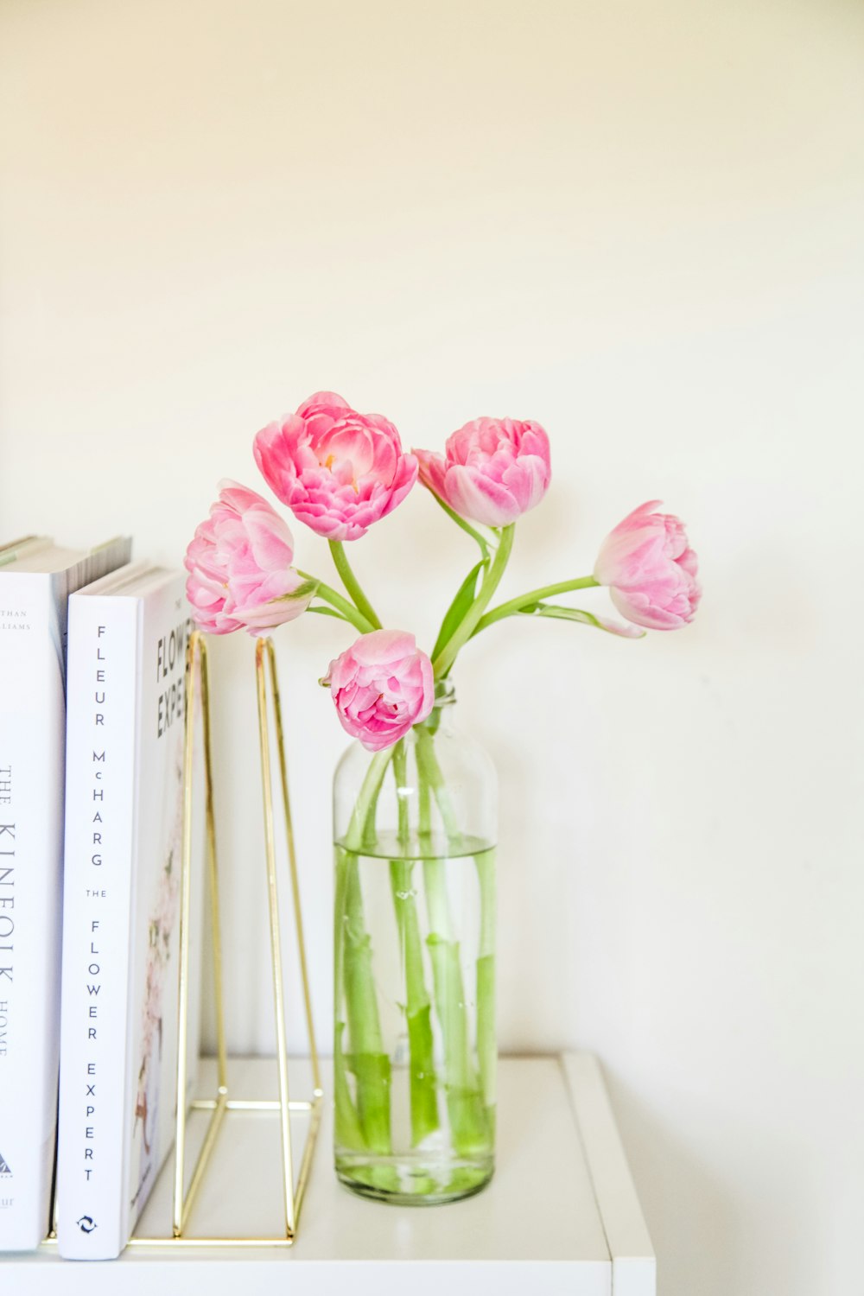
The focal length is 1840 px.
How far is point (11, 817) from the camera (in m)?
0.718
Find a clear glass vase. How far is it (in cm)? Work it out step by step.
Position in the image: (415, 966)
Endpoints: (415, 1199), (438, 686)
Size in the image = sqrt((438 - 415)^2 + (1199 - 686)^2) = 514 px
Physical size ≈ 21.3 cm
Depth = focal length * physical size / size in the image = 1840 * 21.3 / 514 = 76.2 cm
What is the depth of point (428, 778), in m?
0.760
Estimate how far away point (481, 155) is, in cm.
86.4
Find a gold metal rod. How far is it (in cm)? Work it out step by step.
Position in the image: (181, 953)
Endpoints: (176, 1233), (192, 637)
Size in the image = sqrt((192 - 176)^2 + (1233 - 637)^2) = 596 px
Physical size ≈ 23.8 cm
Depth = focal length * physical size / size in the image = 1840 * 23.8 / 596 = 73.5 cm
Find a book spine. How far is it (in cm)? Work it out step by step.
Position in the image: (98, 927)
Endpoints: (88, 1259), (104, 600)
Size in the image = sqrt((104 - 88)^2 + (1259 - 600)^2) = 659 px
Physical size ≈ 25.7 cm
Depth = focal length * physical size / size in the image = 1840 * 25.7 / 659 = 71.8 cm
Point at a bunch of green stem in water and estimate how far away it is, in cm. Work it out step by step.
Position in the image: (441, 941)
Endpoints: (385, 1184), (447, 511)
Size in the image = sqrt((447 - 385)^2 + (1184 - 511)^2) = 676 px
Physical size ≈ 28.0 cm
Depth = focal length * physical size / size in the image = 1840 * 28.0 / 676 = 76.2 cm
